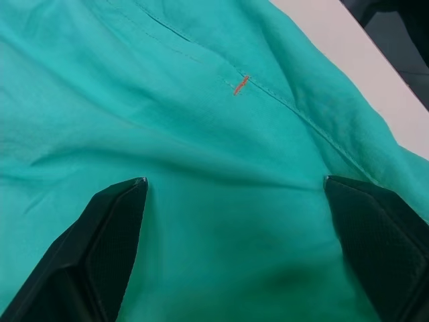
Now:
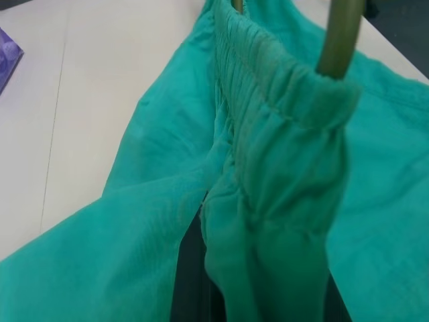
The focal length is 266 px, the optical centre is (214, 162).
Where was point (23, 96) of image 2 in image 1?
out of view
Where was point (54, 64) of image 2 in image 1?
out of view
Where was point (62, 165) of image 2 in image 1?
out of view
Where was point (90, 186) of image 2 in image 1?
out of view
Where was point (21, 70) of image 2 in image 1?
out of view
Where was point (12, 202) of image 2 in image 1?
out of view
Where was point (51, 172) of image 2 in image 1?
out of view
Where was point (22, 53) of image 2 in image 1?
out of view
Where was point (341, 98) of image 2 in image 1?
moved
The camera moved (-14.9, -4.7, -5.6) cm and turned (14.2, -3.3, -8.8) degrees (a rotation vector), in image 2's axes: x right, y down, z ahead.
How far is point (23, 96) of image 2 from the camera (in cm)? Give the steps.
In image 1: out of view, so can't triangulate
Depth ≈ 35.5 cm
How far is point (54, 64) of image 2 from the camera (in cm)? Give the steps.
In image 1: out of view, so can't triangulate
Depth ≈ 38.0 cm
